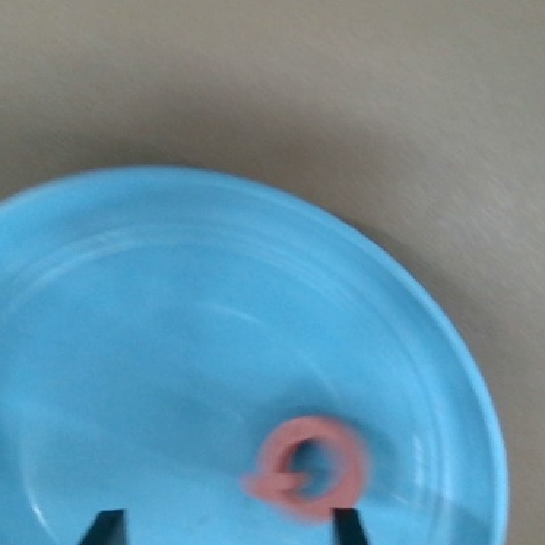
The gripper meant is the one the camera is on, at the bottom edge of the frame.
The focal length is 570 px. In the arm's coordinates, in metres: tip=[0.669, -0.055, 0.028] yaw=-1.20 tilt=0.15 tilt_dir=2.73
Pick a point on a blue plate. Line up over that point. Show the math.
Blue plate: at (101, 349)
Where the gripper would land: (238, 496)
Gap right in the image ≈ -0.042 m
Gap up in the image ≈ 0.049 m
Image right, in the arm's axes = (cos(yaw), sin(yaw)) = (cos(-1.20), sin(-1.20)) = (0.362, -0.932)
Image up, in the arm's axes = (-sin(yaw), cos(yaw)) = (0.932, 0.362)
Move = gap right × image right + gap up × image up = -0.042 × (0.362, -0.932) + 0.049 × (0.932, 0.362) = (0.030, 0.057) m
Goal = tip + move = (0.669, -0.055) + (0.030, 0.057) = (0.699, 0.002) m
Distance to move = √(0.030² + 0.057²) = 0.064 m
Lined up before the move (within 0.02 m)? 0.064 ≥ 0.02, so no
